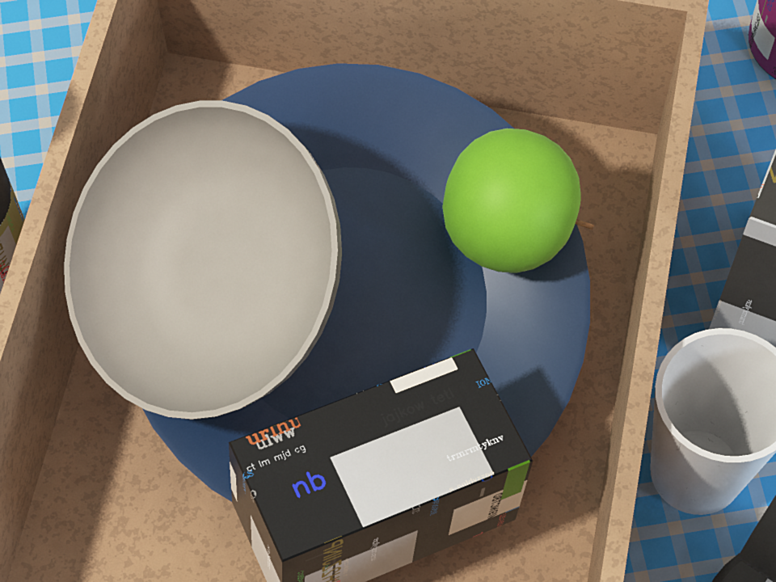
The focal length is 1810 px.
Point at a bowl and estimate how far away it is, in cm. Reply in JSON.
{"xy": [202, 259], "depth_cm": 86.6}
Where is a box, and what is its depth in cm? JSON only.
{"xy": [380, 476], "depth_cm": 79.5}
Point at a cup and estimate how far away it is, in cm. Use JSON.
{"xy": [714, 416], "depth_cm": 90.8}
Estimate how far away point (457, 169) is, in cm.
85.6
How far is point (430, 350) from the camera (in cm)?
89.7
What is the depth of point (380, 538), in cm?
80.3
